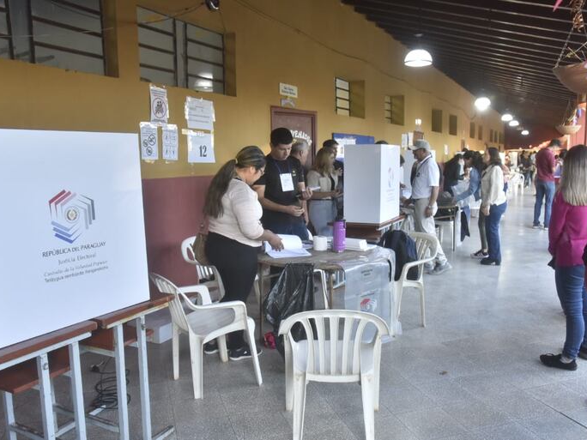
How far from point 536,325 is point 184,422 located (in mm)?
2844

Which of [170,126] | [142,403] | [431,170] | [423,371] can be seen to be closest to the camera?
[142,403]

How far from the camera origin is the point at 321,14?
645 centimetres

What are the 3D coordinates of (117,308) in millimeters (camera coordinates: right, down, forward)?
(-698, 349, 1822)

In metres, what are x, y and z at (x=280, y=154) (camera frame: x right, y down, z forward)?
(-0.11, -0.54, 3.79)

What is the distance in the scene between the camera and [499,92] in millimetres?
13894

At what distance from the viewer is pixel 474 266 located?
5.74 meters

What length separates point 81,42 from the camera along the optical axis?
3505mm

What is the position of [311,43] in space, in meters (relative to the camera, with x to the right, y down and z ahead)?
(0.24, -2.38, 6.20)

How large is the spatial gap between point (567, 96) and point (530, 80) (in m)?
1.71

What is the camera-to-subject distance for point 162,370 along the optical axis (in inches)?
119

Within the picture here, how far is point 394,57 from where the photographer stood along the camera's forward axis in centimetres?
906

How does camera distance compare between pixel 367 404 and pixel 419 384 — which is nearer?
pixel 367 404

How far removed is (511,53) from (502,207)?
11.3 ft

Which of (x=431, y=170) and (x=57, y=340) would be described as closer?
(x=57, y=340)

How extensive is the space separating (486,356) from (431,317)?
786 millimetres

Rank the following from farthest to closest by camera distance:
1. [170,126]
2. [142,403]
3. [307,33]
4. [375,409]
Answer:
[307,33]
[170,126]
[375,409]
[142,403]

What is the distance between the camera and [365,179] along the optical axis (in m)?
3.96

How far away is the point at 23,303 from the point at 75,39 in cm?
265

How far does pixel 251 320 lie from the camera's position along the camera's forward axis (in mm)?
2830

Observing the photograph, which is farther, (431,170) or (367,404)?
(431,170)

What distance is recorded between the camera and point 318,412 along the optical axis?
2.48m

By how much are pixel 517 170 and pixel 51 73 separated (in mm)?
20301
